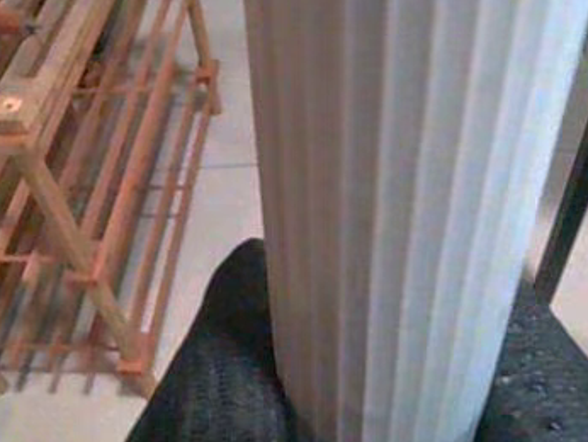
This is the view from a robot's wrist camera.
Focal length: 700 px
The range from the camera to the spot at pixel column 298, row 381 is 6.4 cm.
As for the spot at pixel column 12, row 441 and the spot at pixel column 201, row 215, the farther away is the spot at pixel column 201, row 215.
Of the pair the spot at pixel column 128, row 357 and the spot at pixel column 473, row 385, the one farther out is the spot at pixel column 128, row 357.
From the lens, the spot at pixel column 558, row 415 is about 6.0 cm away.
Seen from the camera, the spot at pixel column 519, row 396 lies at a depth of 6.3 cm.
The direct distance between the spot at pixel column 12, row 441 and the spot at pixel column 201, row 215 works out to 39.0 cm.
